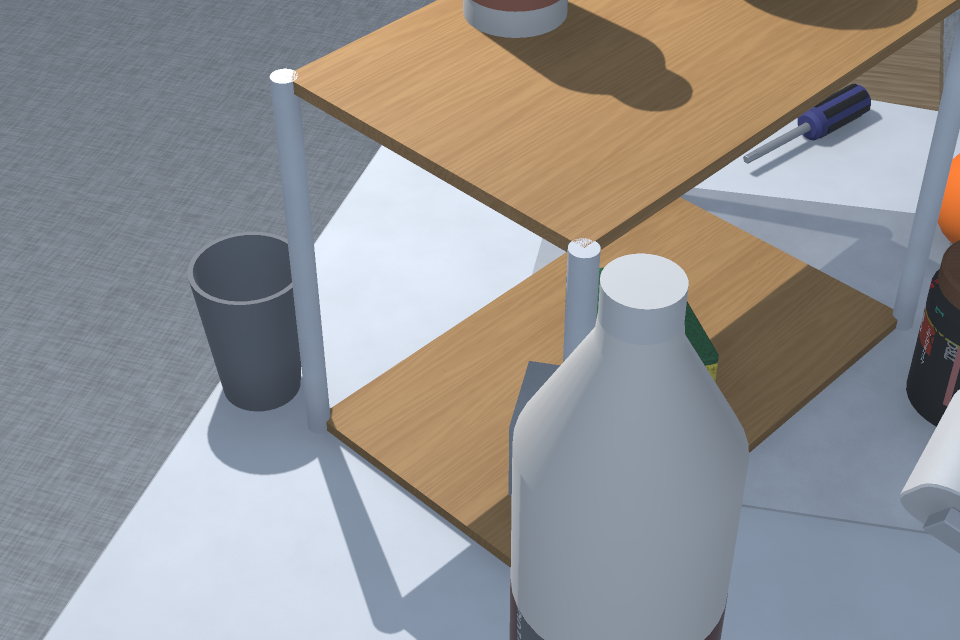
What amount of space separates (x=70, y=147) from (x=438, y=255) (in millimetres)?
1905

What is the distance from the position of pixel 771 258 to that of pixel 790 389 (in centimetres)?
12.7

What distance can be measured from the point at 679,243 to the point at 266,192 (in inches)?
68.01

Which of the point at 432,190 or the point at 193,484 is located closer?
the point at 193,484

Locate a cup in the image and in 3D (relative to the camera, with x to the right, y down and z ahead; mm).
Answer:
(249,328), at (-131, 5, 862)

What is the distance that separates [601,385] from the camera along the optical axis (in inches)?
20.79

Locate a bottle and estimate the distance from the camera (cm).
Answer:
[627,477], 53.1 cm

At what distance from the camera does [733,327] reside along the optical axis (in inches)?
37.71

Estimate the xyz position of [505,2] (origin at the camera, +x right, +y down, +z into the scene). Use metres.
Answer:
(0.013, -0.159, 0.761)

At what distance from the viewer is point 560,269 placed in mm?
1003

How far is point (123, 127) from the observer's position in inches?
111.13

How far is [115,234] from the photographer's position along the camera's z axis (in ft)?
8.450

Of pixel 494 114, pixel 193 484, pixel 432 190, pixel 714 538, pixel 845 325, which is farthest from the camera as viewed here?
pixel 432 190

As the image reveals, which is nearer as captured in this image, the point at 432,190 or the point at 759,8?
the point at 759,8

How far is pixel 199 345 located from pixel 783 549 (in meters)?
1.644

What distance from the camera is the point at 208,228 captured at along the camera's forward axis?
2.587 meters

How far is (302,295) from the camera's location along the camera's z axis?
2.722ft

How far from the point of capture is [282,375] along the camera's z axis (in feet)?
2.955

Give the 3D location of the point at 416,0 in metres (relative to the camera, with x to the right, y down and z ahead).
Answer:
(-0.133, -0.667, 3.180)
